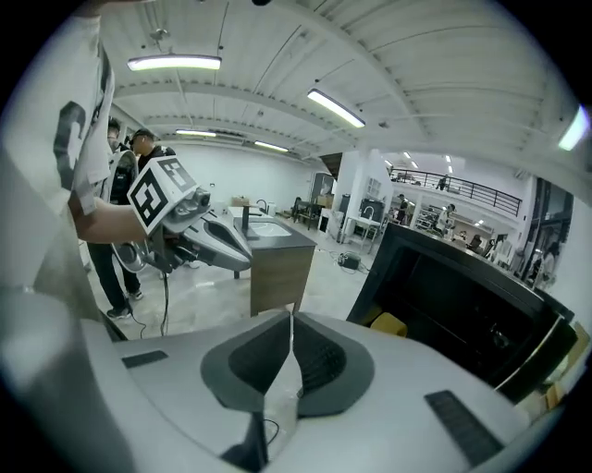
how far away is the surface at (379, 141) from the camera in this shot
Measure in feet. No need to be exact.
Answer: 9 ft
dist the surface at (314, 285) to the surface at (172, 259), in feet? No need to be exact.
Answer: 6 ft
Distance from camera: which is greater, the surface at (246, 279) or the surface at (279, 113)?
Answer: the surface at (279, 113)
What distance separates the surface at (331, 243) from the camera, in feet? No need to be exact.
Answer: 11 ft
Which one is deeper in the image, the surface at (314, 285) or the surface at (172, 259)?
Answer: the surface at (314, 285)
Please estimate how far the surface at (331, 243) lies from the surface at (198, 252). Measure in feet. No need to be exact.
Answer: 11 ft
